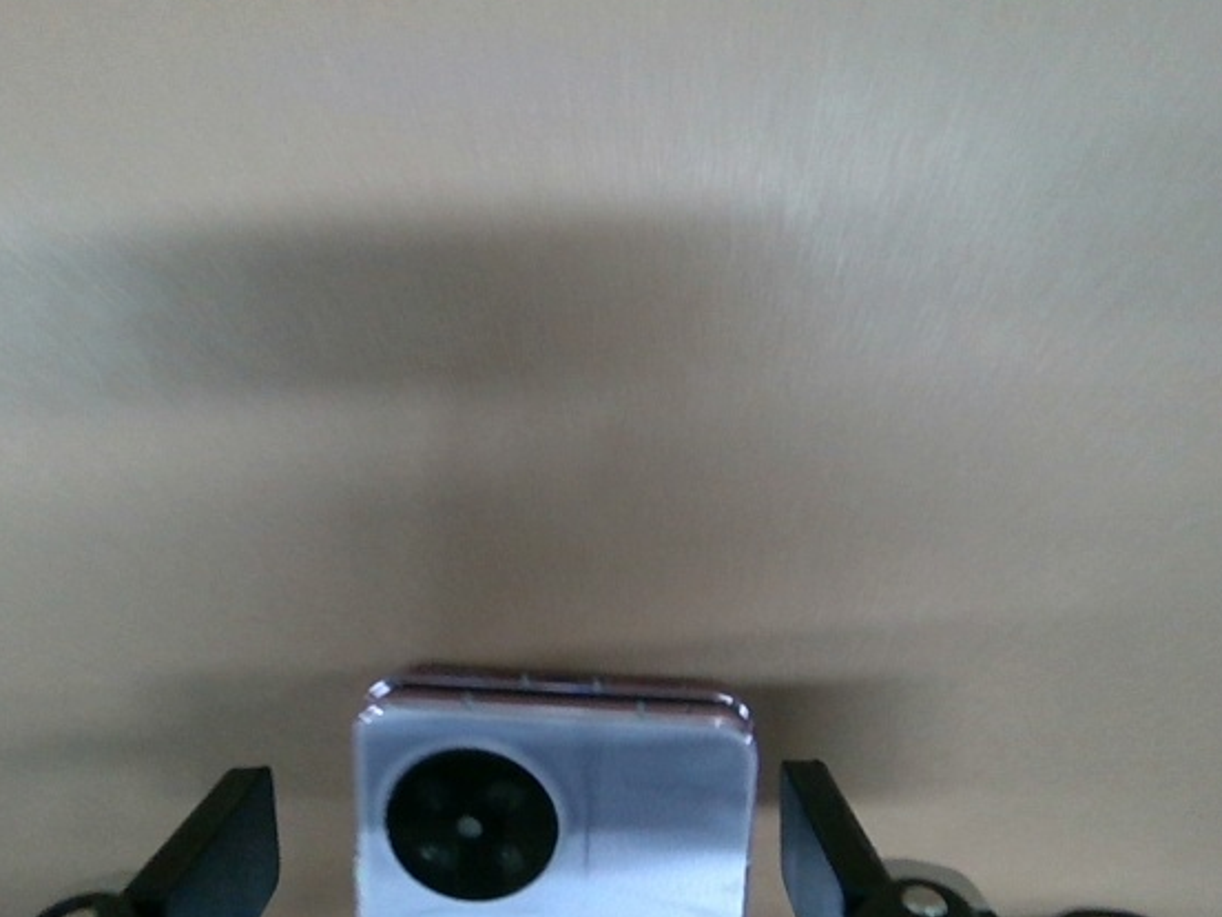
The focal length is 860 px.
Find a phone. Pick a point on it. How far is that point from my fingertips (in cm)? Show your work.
Where the fingertips would meet: pixel (529, 778), depth ≈ 16.4 cm
Phone: pixel (547, 820), depth ≈ 15.2 cm
Forward = object depth - fingertip depth = 15.2 - 16.4 = -1.2 cm
Right of the fingertips ≈ 0.4 cm
Down from the fingertips ≈ 0.3 cm
Total distance = sqrt(forward^2 + right^2 + down^2) = sqrt((-1.2)^2 + 0.4^2 + 0.3^2) = 1.3 cm
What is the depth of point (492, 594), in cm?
15.9
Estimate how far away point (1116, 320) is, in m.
0.141
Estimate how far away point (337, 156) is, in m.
0.142
